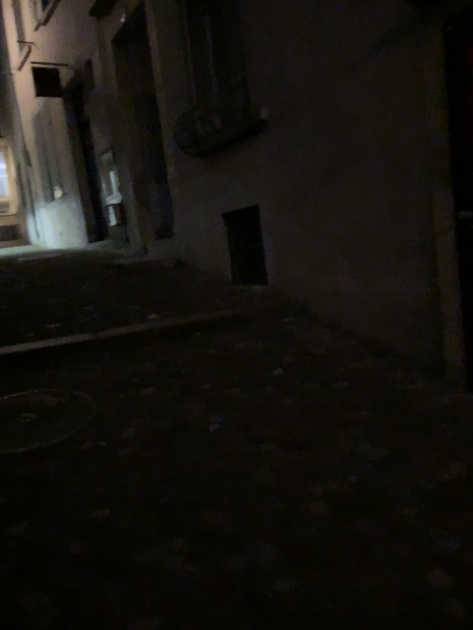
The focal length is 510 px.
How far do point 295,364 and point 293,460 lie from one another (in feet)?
3.51

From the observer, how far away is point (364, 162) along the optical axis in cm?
332

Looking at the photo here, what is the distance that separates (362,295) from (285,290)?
1.04 meters

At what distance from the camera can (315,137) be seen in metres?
3.75

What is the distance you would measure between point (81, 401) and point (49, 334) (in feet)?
3.90

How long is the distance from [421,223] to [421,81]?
776 mm

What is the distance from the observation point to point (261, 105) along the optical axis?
4336 millimetres

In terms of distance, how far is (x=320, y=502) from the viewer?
6.63 feet

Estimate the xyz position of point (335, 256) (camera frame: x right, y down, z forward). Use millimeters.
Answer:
(729, -382, 3764)

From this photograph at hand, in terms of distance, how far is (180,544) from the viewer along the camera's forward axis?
178cm

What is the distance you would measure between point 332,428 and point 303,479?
0.48 m

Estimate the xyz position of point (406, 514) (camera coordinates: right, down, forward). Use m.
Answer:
(0.65, 0.79, 1.96)

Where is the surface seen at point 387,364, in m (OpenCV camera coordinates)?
(0.96, 0.36, 3.26)

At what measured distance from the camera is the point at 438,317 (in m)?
2.98

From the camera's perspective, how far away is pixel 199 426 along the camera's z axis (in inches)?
102

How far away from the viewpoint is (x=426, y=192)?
2904mm

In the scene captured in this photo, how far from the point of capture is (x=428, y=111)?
2805mm

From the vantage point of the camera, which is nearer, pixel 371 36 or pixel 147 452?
pixel 147 452

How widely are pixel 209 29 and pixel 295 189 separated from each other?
6.01 feet
